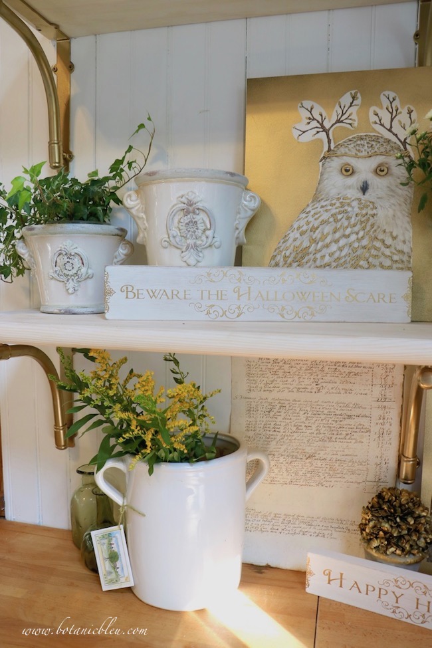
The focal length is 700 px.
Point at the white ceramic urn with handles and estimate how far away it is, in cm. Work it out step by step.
Position in the image: (187, 525)
Edge pixels: (160, 606), (220, 434)
Apparent span = sqrt((220 - 160)^2 + (606 - 434)^2) = 182 px
Physical span ≈ 26.4 cm
Depth = focal length * physical span / apparent span = 700 * 26.4 / 182 = 101.5 cm
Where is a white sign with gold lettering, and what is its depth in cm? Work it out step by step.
Position in the image: (254, 295)
Edge pixels: (105, 292), (408, 295)
Apparent span = sqrt((408 - 105)^2 + (295 - 292)^2) = 303 px
Physical span ≈ 39.7 cm
Depth = focal length * physical span / apparent span = 700 * 39.7 / 303 = 91.7 cm
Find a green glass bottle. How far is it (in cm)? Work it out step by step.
Position in the image: (83, 504)
Edge pixels: (78, 547), (88, 464)
Apparent span = sqrt((88 - 78)^2 + (547 - 464)^2) = 84 px
Physical span ≈ 14.3 cm
Depth = focal length * physical span / apparent span = 700 * 14.3 / 84 = 119.2 cm
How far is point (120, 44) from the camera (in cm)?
116.6
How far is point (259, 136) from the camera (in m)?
1.086
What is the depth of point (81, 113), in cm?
119.0
